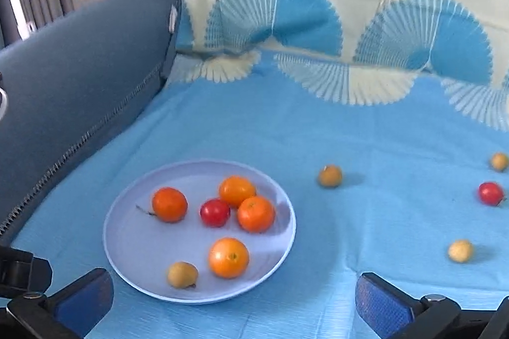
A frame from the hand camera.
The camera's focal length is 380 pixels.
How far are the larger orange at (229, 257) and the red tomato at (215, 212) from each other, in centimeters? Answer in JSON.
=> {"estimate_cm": 7}
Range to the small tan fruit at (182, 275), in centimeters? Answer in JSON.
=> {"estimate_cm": 32}
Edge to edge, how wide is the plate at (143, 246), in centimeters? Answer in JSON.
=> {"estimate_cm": 19}
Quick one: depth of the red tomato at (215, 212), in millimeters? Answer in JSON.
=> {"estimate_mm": 377}
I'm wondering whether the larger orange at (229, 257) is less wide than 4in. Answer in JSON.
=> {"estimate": true}
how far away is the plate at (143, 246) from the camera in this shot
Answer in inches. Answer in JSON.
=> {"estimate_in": 14}
